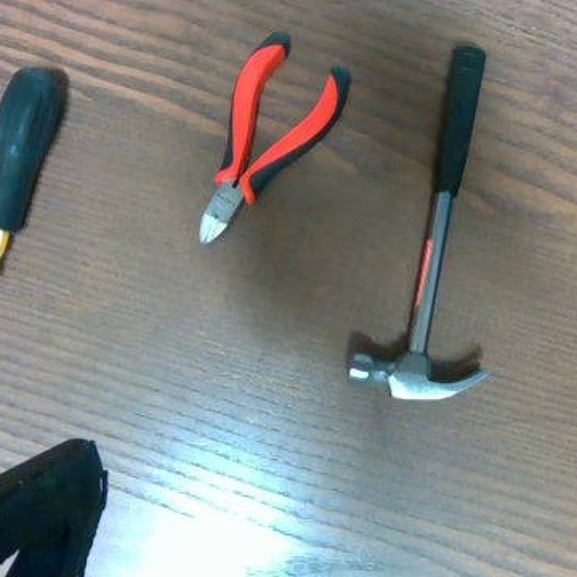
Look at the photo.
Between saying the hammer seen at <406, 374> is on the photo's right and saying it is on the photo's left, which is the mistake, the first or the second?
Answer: the second
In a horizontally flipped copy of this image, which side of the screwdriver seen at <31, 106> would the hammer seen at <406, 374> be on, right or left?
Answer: left
